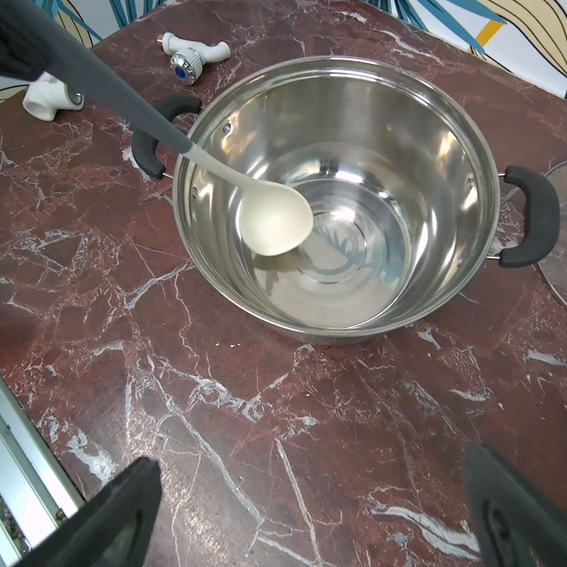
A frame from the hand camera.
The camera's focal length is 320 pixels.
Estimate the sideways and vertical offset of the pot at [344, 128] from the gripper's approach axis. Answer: right 1.4 inches; up 2.7 inches
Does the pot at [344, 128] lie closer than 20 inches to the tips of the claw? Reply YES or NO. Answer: YES
